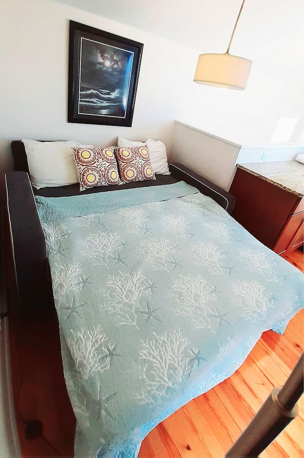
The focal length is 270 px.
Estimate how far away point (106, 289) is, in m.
1.679
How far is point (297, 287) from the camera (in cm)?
191.4
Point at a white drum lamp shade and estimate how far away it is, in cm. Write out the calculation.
Position in the image: (223, 71)
Endpoints: (196, 69), (249, 73)
Size in pixels = √((249 − 196)² + (73 − 69)²) = 53 px
Actual size ≈ 35.7 cm
Distance from the camera = focal length × actual size ÷ size in pixels = 270 × 35.7 ÷ 53 = 181.9 cm
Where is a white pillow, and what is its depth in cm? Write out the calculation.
Position in the image: (51, 163)
Endpoints: (25, 151), (77, 173)
Size in pixels = √((77 − 25)² + (173 − 151)²) = 56 px
Actual size ≈ 53.2 cm
Distance from the camera = focal length × actual size ÷ size in pixels = 270 × 53.2 ÷ 56 = 256.5 cm
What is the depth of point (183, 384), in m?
1.382
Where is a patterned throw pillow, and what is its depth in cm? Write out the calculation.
Position in the image: (96, 166)
Endpoints: (72, 148), (120, 181)
Size in pixels = √((120 − 72)² + (181 − 148)²) = 58 px
Actual size ≈ 56.6 cm
Distance from the camera = focal length × actual size ÷ size in pixels = 270 × 56.6 ÷ 58 = 263.5 cm
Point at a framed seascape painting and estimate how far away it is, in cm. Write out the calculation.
Position in the image: (101, 77)
Endpoints: (98, 29), (105, 124)
Size in pixels = √((105 − 98)² + (124 − 29)²) = 95 px
Actual size ≈ 95.7 cm
Distance from the camera = focal length × actual size ÷ size in pixels = 270 × 95.7 ÷ 95 = 272.0 cm
